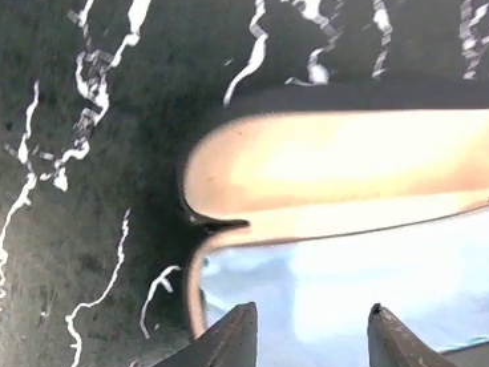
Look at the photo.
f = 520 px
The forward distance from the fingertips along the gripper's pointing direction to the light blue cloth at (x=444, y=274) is 0.051 m.
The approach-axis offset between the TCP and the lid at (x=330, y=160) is 0.060 m.
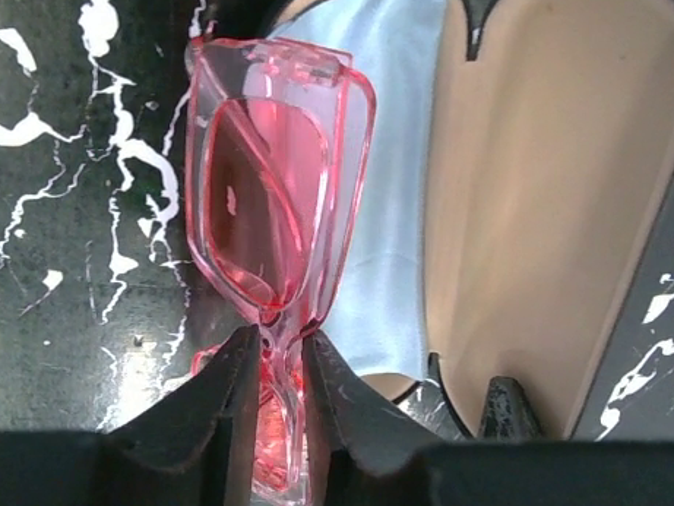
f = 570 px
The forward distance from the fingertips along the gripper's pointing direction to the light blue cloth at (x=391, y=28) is 0.060 m.
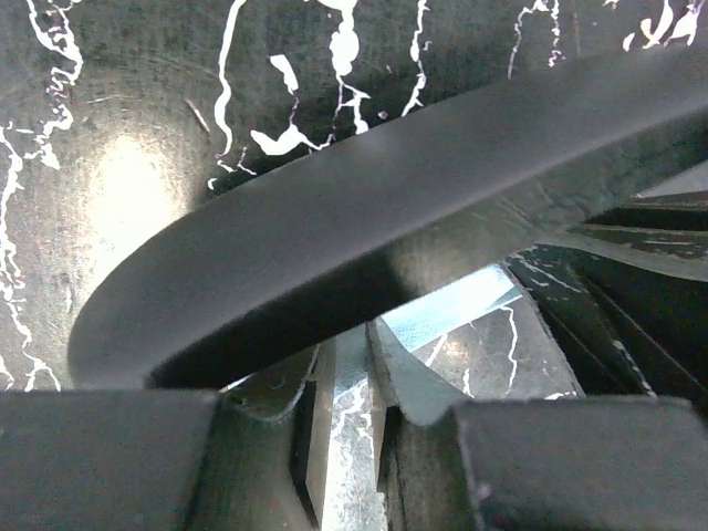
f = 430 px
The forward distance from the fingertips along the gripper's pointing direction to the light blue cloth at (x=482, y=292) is 0.021 m.
